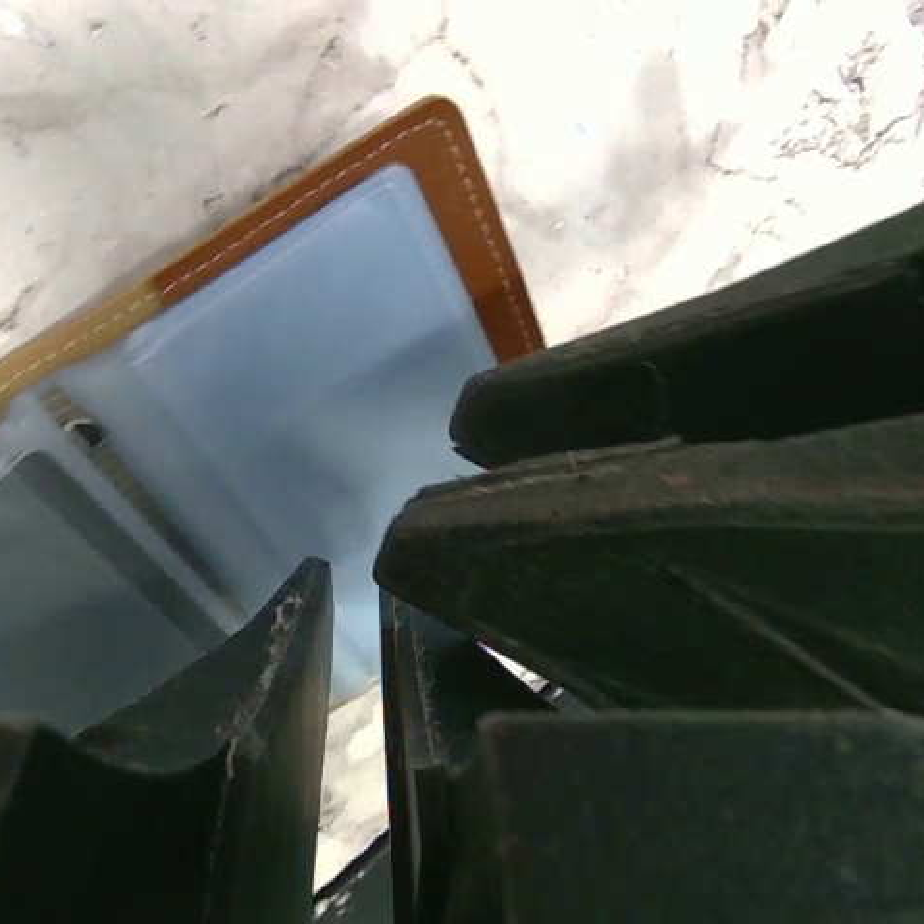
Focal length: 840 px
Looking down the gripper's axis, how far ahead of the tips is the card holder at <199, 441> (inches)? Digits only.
0.5
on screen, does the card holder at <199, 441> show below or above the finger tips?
above
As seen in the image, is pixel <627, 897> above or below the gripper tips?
below
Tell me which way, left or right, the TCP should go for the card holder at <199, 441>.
left
